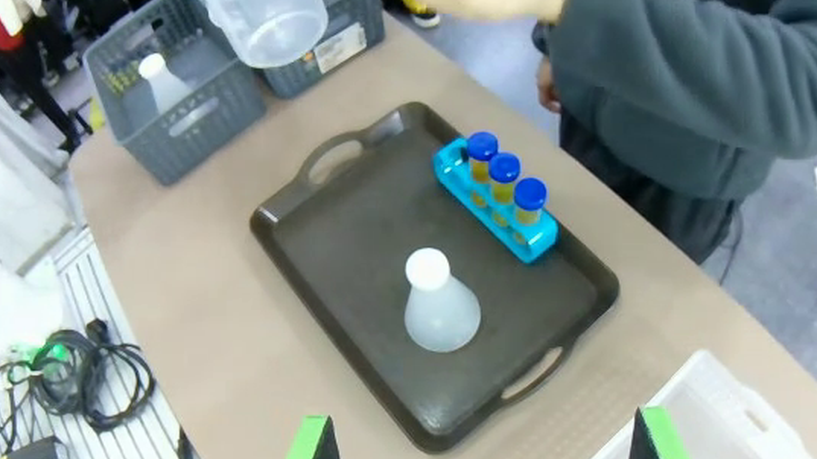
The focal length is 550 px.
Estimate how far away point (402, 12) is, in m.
2.09
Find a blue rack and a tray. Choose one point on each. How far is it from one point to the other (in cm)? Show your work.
Blue rack: at (528, 242), depth ≈ 59.9 cm
Tray: at (343, 233), depth ≈ 67.6 cm
Gap in the image plane ≈ 22.4 cm
Depth gap = 67.6 − 59.9 = 7.7 cm
Distance = √(gap in the image plane² + depth gap²) = √(22.4² + 7.7²) = 23.7 cm
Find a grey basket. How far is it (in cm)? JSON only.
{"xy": [169, 142], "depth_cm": 67.1}
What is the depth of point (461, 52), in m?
2.04
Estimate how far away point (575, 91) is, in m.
0.75
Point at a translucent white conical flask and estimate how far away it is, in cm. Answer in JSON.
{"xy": [443, 306], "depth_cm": 53.2}
